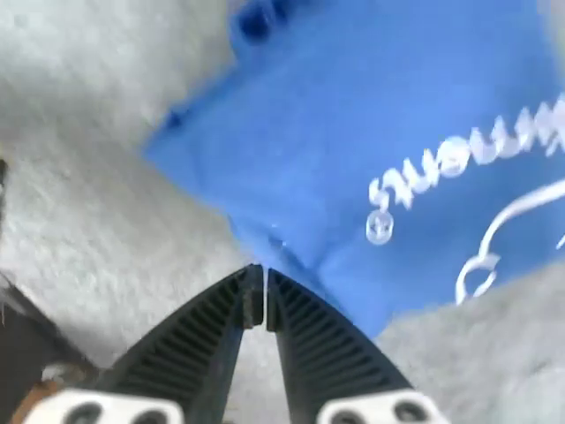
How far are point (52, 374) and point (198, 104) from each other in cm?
20.7

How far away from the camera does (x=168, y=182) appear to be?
0.639 ft

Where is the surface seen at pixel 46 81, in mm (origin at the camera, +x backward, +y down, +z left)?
(-174, -57, 107)

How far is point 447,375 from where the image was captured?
0.253 meters

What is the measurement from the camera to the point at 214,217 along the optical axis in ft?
0.666

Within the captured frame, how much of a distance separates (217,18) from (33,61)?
0.270ft

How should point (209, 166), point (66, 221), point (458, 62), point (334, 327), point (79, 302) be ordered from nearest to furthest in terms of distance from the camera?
point (334, 327), point (458, 62), point (209, 166), point (66, 221), point (79, 302)

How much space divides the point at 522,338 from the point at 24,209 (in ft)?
0.934

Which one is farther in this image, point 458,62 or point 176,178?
point 176,178

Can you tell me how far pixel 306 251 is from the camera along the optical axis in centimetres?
20.1

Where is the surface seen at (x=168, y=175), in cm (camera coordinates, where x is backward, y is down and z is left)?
(-19.1, -1.8, 5.9)

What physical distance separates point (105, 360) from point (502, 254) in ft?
0.793

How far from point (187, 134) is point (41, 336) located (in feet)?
0.537

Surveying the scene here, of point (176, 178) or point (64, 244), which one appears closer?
point (176, 178)

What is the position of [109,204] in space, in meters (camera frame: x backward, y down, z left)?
(-0.201, -0.004, 0.091)

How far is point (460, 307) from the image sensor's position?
227 millimetres

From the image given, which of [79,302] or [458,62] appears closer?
[458,62]

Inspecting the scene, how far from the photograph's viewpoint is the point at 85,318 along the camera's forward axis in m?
0.239

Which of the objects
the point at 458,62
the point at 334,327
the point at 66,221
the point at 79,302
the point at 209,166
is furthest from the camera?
the point at 79,302

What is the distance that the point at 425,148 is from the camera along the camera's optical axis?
0.175 m

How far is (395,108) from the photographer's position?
0.555 ft

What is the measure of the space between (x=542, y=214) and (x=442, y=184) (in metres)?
0.048

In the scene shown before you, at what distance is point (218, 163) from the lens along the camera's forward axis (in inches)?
7.13
